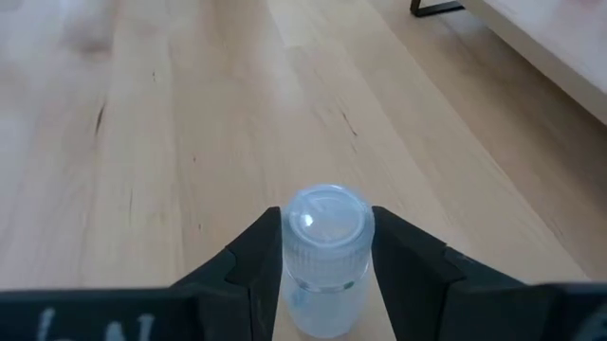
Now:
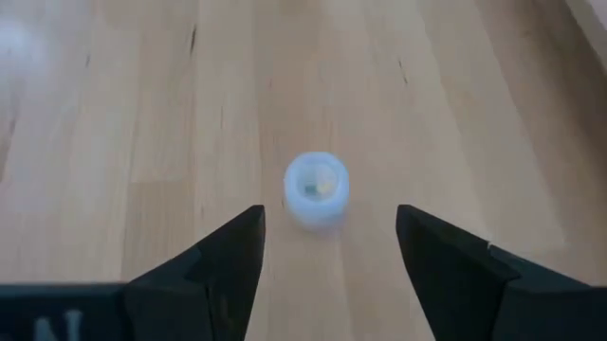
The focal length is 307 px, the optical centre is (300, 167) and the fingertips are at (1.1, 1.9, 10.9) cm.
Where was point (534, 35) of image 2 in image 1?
[474, 71]
